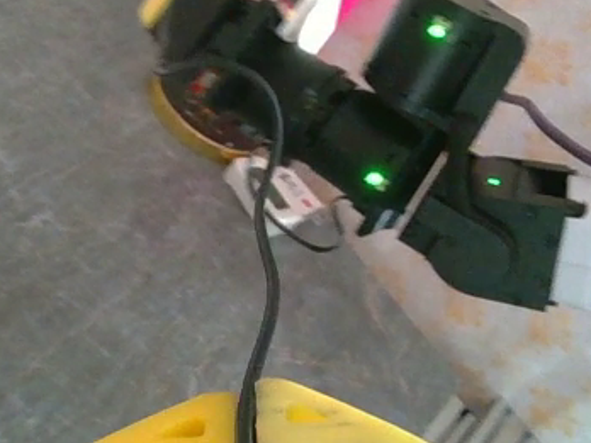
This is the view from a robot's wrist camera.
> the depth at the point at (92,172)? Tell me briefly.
The point at (92,172) sits about 594mm away.
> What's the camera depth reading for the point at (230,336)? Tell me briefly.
Close to 577mm.
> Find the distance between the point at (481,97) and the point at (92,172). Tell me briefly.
It's about 381mm.
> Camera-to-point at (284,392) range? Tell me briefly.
The camera is 89mm from the point at (284,392).
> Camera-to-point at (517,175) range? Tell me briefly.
Estimated at 350mm.
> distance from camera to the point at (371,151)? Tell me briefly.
The depth is 355mm.
